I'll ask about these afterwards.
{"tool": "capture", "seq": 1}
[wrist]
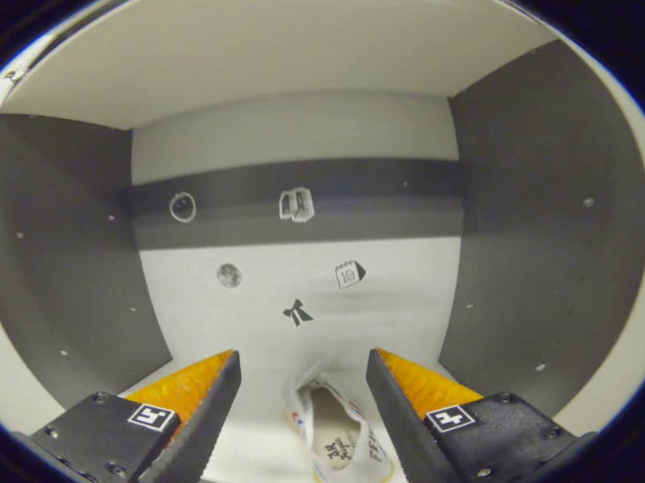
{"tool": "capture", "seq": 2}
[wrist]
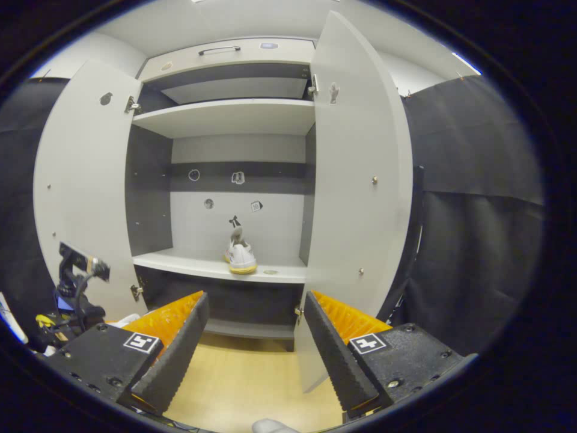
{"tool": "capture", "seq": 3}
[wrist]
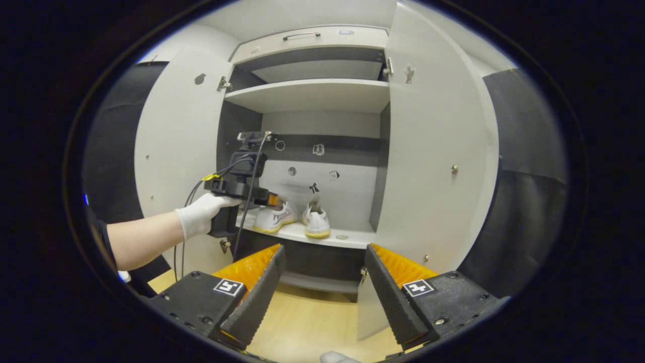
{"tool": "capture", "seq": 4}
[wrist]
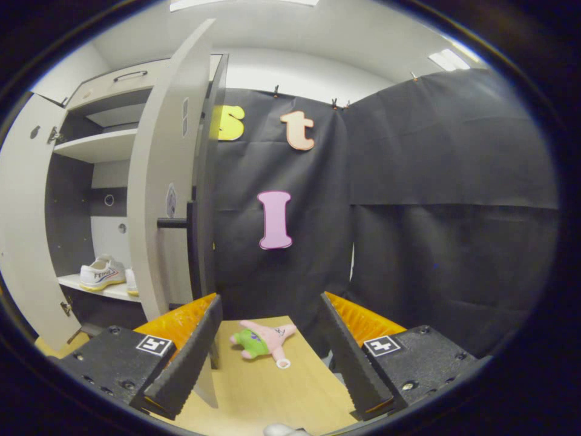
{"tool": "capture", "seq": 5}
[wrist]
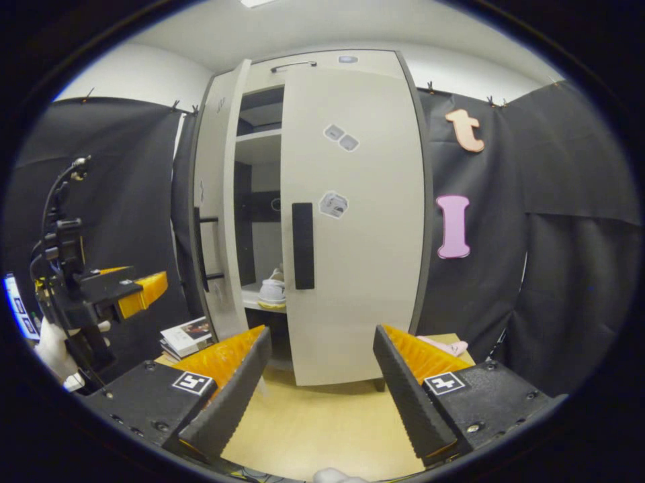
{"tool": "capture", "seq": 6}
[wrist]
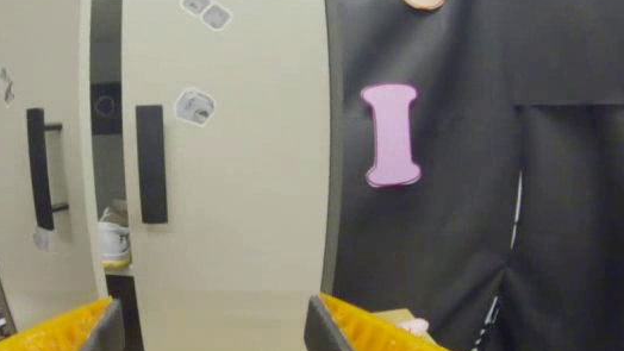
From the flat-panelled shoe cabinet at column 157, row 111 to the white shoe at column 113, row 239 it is 230 mm.
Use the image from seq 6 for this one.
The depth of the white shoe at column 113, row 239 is 478 mm.
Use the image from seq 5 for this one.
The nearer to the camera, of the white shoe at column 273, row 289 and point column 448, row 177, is the white shoe at column 273, row 289.
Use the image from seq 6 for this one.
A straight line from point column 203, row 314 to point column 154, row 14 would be 448 mm long.
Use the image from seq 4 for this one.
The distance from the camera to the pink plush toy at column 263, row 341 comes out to 578 mm.
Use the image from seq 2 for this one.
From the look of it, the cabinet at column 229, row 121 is 473 mm from the camera.
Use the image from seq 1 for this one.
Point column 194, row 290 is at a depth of 358 mm.
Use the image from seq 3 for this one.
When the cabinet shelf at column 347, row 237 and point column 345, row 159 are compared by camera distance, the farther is point column 345, row 159.
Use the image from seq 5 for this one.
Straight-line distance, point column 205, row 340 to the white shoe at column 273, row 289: 430 mm.
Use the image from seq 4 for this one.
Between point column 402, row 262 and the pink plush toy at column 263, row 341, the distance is 702 mm.
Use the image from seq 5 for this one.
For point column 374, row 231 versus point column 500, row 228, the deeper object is point column 500, row 228.
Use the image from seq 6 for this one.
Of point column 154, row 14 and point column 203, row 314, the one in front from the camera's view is point column 154, row 14.
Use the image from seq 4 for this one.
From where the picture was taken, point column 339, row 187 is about 1066 mm away.
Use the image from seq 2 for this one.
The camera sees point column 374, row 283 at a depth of 161 mm.
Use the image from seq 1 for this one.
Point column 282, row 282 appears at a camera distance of 354 mm.
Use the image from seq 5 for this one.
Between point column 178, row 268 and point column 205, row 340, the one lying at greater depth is point column 178, row 268.
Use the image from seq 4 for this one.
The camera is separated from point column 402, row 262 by 765 mm.
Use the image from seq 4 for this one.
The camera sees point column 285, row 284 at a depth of 1043 mm.
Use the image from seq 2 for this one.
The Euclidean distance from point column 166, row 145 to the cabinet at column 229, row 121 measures 288 mm.
